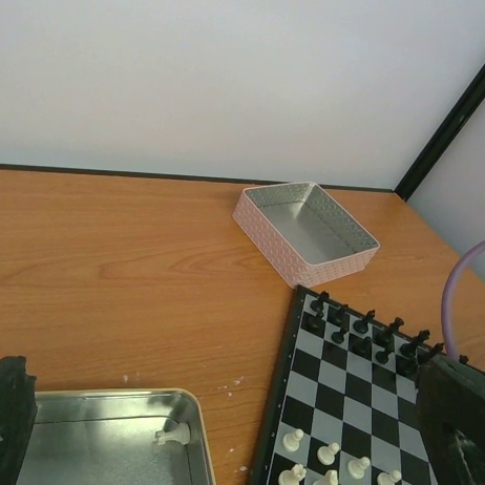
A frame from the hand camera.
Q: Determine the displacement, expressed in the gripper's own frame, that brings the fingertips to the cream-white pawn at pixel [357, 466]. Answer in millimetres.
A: Go 124 millimetres right, 281 millimetres down and 182 millimetres forward.
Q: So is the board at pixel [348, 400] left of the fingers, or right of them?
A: It's right for the board at pixel [348, 400].
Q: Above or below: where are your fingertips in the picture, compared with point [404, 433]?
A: The fingertips appear above point [404, 433] in the picture.
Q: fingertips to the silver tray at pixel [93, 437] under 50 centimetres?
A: Yes.
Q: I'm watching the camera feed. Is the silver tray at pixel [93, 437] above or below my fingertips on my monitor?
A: In the image, the silver tray at pixel [93, 437] is below the fingertips.
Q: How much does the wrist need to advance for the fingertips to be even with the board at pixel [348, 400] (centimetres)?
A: 25.4 centimetres or so.
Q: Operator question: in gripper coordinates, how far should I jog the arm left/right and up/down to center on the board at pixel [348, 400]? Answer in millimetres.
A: The alignment correction needed for the board at pixel [348, 400] in the gripper's own frame is 133 millimetres right and 274 millimetres down.
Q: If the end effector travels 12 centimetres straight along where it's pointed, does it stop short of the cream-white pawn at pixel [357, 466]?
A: Yes.
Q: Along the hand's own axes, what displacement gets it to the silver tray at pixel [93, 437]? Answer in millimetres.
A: In the end effector's own frame, reaching the silver tray at pixel [93, 437] takes a move of 111 millimetres left, 230 millimetres down and 169 millimetres forward.
